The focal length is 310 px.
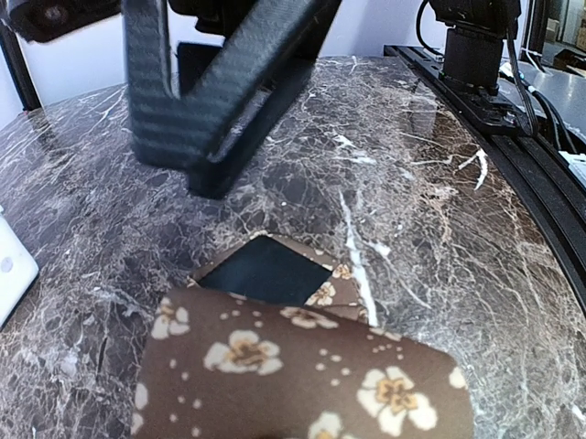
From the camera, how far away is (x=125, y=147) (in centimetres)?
25.0

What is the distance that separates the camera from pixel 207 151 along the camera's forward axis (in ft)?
0.200

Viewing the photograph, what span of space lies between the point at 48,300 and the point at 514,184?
0.294 metres

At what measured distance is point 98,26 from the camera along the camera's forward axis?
0.421 meters

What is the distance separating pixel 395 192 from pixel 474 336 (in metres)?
0.094

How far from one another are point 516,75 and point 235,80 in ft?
0.962

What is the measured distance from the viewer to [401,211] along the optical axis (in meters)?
0.163

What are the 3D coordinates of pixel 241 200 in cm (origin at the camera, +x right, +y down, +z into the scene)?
(-2.5, -1.2, 18.0)

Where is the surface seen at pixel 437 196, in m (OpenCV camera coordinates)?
(0.089, -0.015, 0.170)

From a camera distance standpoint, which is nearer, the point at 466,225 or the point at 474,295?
the point at 474,295

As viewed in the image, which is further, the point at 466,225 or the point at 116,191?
the point at 116,191

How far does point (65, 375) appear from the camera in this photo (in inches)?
4.13

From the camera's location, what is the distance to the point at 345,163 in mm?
200

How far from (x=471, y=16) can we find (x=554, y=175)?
0.518 feet

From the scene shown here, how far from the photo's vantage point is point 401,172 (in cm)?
18.8

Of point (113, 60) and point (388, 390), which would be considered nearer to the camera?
point (388, 390)

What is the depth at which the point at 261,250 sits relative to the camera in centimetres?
14.6

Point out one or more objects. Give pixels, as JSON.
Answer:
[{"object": "brown flower-patterned tie", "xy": [303, 375]}]
